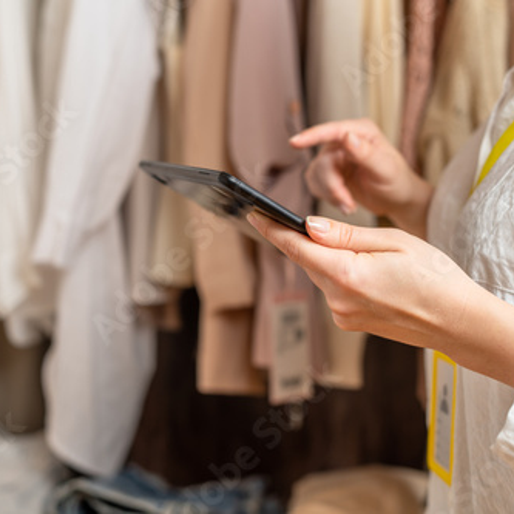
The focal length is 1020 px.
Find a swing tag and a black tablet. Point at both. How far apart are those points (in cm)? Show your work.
Swing tag: pixel (290, 349), depth ≈ 131.8 cm
Black tablet: pixel (221, 193), depth ≈ 91.1 cm
Offset in the image plane ≈ 20.1 cm
Depth offset = 131.8 − 91.1 = 40.7 cm
Straight-line distance = √(offset in the image plane² + depth offset²) = √(20.1² + 40.7²) = 45.4 cm
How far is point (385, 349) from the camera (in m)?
1.559
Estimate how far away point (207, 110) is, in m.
1.342
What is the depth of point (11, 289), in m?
1.412
